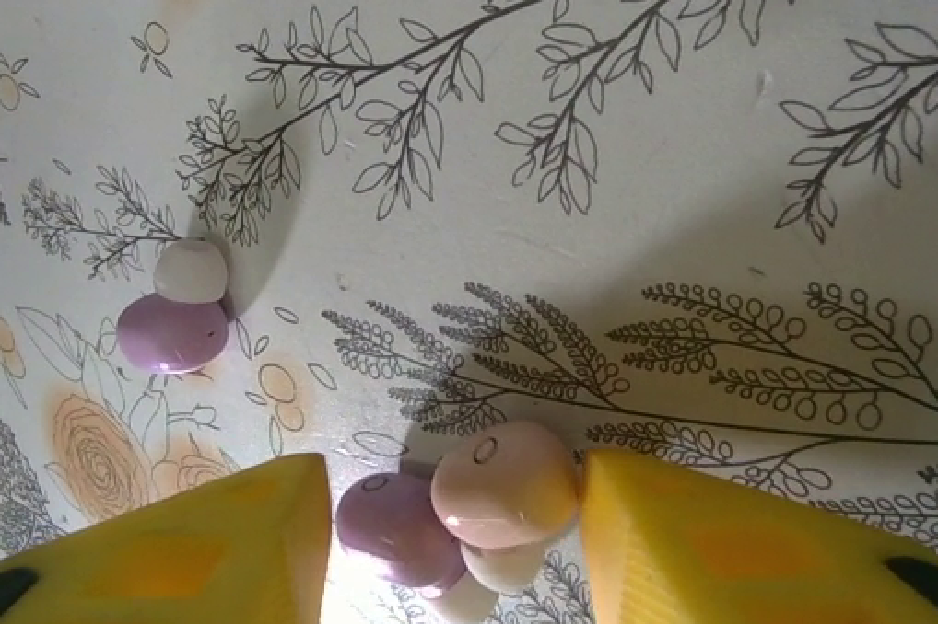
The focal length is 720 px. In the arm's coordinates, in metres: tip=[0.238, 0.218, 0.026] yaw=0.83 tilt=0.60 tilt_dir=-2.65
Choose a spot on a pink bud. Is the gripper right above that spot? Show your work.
Pink bud: pixel (507, 483)
Going straight down, the gripper lands at: (468, 474)
Error right in the picture ≈ 0.006 m
Error up in the picture ≈ 0.000 m
Picture right, in the arm's axes = (cos(yaw), sin(yaw)) = (cos(0.83), sin(0.83)) = (0.675, 0.738)
Picture up, in the arm's axes = (-sin(yaw), cos(yaw)) = (-0.738, 0.675)
Move = error right × picture right + error up × picture up = 0.006 × (0.675, 0.738) + 0.000 × (-0.738, 0.675) = (0.004, 0.004) m
Target = tip + move = (0.238, 0.218) + (0.004, 0.004) = (0.242, 0.222) m
Length of the move = √(0.004² + 0.004²) = 0.006 m
Lined up (within 0.02 m)? 0.006 < 0.02, so yes
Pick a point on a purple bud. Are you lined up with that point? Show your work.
Purple bud: pixel (391, 527)
Going straight down, the gripper lands at: (468, 474)
Error right in the picture ≈ -0.013 m
Error up in the picture ≈ -0.013 m
Picture right, in the arm's axes = (cos(yaw), sin(yaw)) = (cos(0.83), sin(0.83)) = (0.675, 0.738)
Picture up, in the arm's axes = (-sin(yaw), cos(yaw)) = (-0.738, 0.675)
Move = error right × picture right + error up × picture up = -0.013 × (0.675, 0.738) + (-0.013) × (-0.738, 0.675) = (0.001, -0.018) m
Target = tip + move = (0.238, 0.218) + (0.001, -0.018) = (0.239, 0.200) m
Length of the move = √(0.001² + (-0.018)²) = 0.018 m
Lined up (within 0.02 m)? 0.018 < 0.02, so yes
